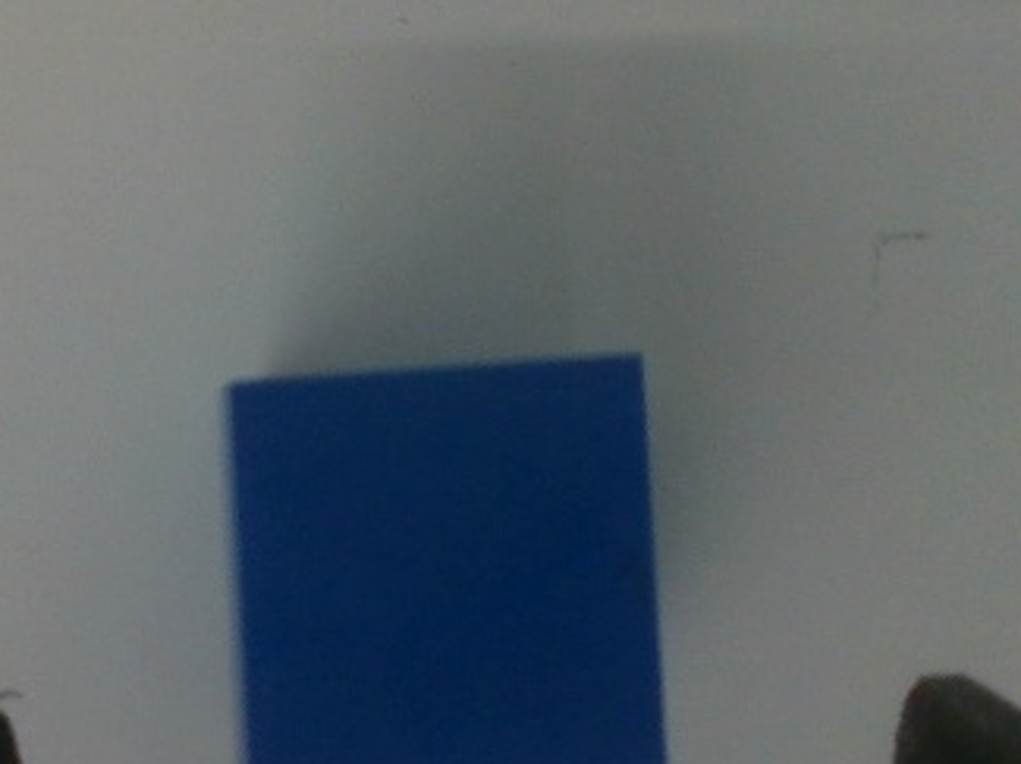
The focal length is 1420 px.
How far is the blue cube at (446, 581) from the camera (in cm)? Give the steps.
Physical size ≈ 5.0 cm
Opposite edges: (236, 593), (653, 571)
Apparent size = √((653 − 236)² + (593 − 571)²) = 418 px
Depth = focal length × physical size / apparent size = 1420 × 5.0 / 418 = 17.0 cm
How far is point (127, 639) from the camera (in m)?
0.217
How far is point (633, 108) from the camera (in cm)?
22.0
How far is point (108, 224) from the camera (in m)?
0.216
